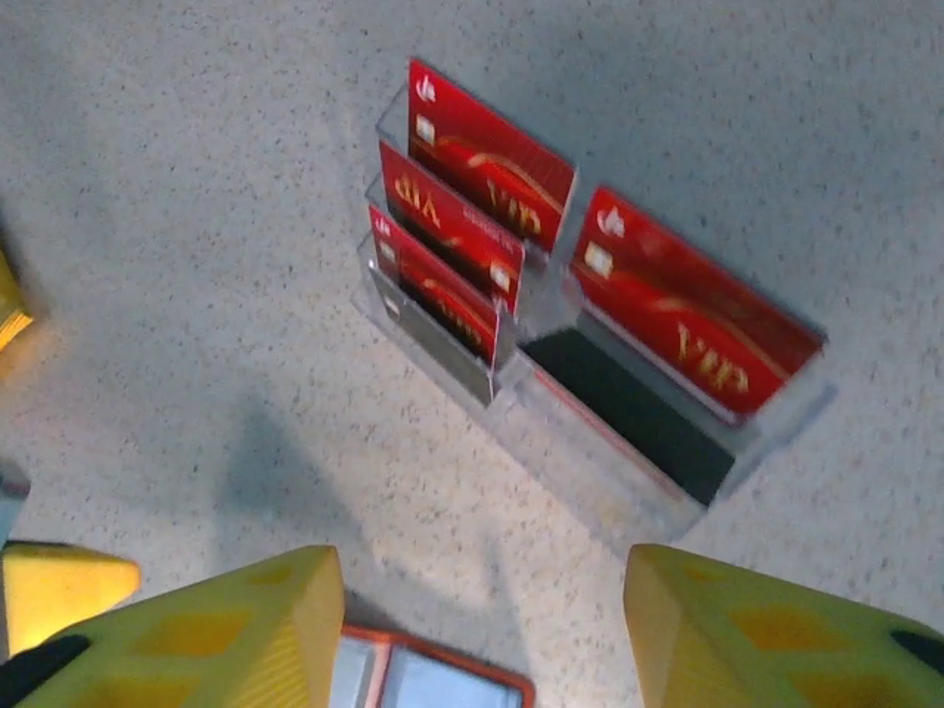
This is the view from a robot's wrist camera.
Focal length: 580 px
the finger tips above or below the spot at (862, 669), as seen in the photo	above
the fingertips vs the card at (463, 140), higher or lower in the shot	lower
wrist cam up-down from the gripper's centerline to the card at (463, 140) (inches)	up 1.9
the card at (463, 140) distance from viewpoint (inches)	8.9
